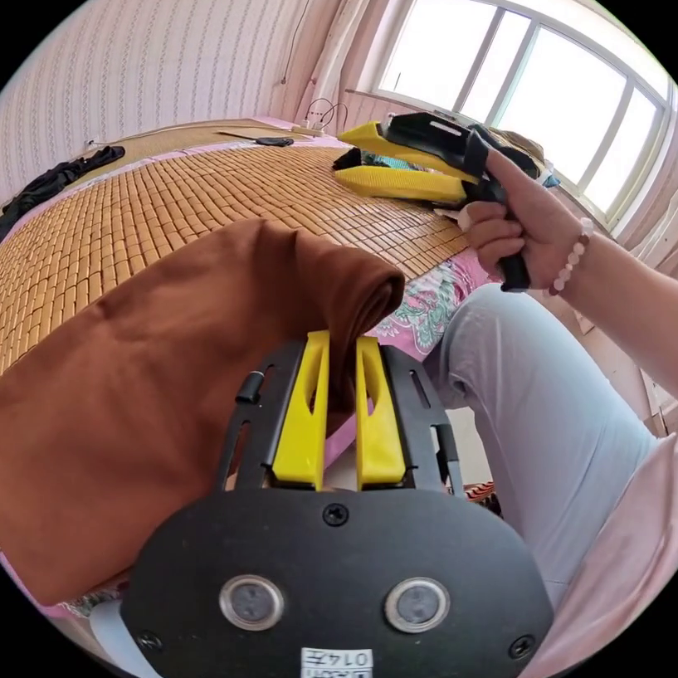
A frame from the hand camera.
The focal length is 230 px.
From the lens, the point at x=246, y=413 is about 3 inches away.
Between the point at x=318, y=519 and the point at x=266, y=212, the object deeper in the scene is the point at x=266, y=212.
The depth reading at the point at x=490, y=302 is 13 inches.
